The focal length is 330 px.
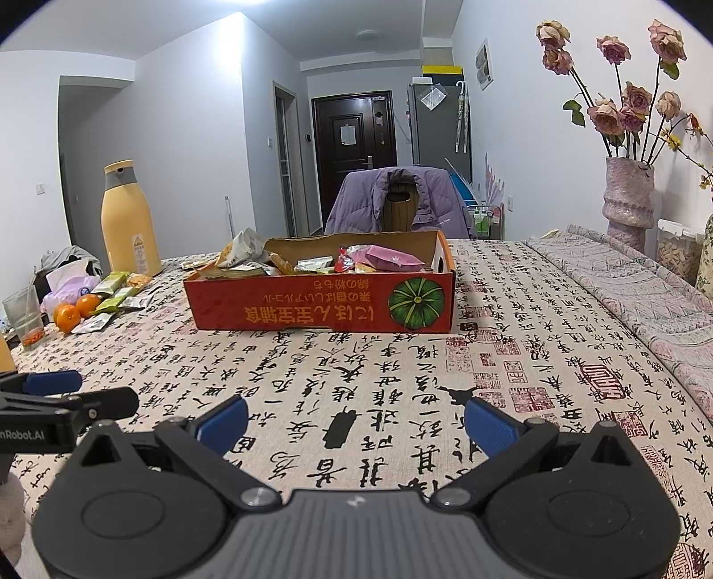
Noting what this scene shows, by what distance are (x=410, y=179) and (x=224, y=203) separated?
2.14 metres

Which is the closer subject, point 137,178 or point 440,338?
point 440,338

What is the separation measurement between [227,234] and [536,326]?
2992 mm

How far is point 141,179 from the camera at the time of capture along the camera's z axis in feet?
8.66

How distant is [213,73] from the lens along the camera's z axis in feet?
7.11

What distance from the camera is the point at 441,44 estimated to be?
103.75 inches

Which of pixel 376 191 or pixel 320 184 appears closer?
pixel 376 191

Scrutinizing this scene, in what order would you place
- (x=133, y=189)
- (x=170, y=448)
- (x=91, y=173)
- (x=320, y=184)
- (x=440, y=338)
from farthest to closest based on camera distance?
1. (x=320, y=184)
2. (x=91, y=173)
3. (x=133, y=189)
4. (x=440, y=338)
5. (x=170, y=448)

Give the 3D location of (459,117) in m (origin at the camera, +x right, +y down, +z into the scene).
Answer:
(0.944, -1.895, 2.554)

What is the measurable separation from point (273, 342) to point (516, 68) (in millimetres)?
1830

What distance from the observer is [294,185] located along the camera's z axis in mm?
3813

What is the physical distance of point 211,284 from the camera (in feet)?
1.22

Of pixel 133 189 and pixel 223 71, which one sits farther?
pixel 223 71

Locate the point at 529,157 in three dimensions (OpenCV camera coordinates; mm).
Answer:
(861, -824, 1351)

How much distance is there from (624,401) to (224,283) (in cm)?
43.3

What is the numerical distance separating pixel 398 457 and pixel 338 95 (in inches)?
197.93

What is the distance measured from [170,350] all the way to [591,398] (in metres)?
0.45

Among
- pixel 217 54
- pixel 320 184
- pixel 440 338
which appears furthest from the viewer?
pixel 320 184

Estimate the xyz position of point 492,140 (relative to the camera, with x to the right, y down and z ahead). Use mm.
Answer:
(956, -1284, 1954)

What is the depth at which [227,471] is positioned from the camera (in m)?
0.06

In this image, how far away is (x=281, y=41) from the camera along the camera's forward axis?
110.85 inches

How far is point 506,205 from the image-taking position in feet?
6.08

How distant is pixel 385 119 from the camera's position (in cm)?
408.4
